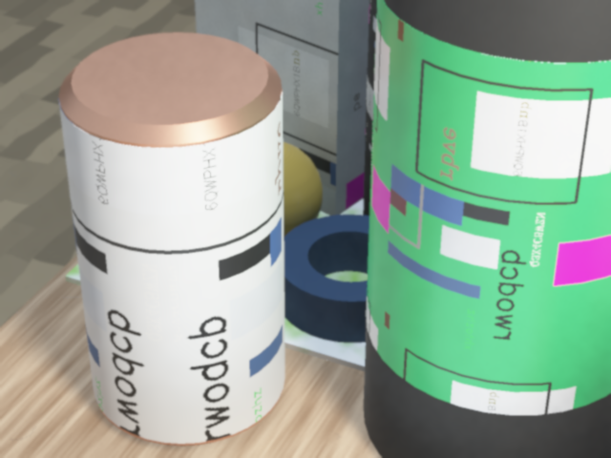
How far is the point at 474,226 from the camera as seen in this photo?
352 millimetres

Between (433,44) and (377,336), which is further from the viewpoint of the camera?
(377,336)

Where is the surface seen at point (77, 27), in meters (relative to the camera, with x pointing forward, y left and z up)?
(2.350, 0.406, 0.360)

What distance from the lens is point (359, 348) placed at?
47.2 centimetres

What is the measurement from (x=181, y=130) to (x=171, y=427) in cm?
10.9

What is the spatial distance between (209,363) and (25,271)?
4.518 feet

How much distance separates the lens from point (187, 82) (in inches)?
15.20

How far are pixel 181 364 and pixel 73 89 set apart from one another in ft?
0.300

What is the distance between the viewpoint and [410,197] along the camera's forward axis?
36.2 cm

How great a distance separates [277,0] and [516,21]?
20.3 centimetres

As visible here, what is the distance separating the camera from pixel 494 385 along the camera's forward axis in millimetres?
380

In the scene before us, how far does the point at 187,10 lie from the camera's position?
2.406 meters

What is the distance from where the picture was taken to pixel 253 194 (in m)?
0.387

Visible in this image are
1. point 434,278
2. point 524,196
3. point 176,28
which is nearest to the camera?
point 524,196

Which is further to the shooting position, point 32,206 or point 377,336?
point 32,206

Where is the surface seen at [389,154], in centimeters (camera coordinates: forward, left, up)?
(36.6, -2.3, 2.1)

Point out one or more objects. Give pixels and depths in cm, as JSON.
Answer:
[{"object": "can", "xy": [179, 233], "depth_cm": 38.2}]

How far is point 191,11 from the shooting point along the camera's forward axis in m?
2.403
